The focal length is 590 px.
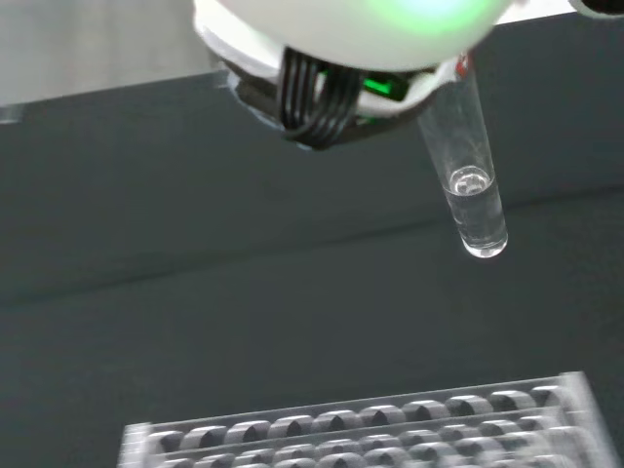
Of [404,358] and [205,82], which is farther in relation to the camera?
[205,82]

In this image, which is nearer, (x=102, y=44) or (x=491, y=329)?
(x=491, y=329)

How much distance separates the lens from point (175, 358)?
446 millimetres

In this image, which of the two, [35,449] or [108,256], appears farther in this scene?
[108,256]

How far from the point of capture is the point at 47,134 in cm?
66.7

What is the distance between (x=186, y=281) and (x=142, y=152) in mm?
196

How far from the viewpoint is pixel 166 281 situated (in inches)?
19.74

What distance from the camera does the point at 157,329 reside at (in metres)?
0.466

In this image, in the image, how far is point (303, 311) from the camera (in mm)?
471

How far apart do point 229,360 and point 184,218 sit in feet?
0.546

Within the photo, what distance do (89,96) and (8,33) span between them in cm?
116.3

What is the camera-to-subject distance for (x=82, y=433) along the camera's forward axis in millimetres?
407

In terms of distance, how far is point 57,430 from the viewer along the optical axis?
1.345 feet

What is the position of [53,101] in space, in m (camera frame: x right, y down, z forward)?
(-0.310, -0.158, 0.713)

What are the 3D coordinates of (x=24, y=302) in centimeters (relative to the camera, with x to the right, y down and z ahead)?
(-23.8, 5.6, 49.3)

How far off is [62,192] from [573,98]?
0.539 metres

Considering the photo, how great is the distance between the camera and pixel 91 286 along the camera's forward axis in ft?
1.649
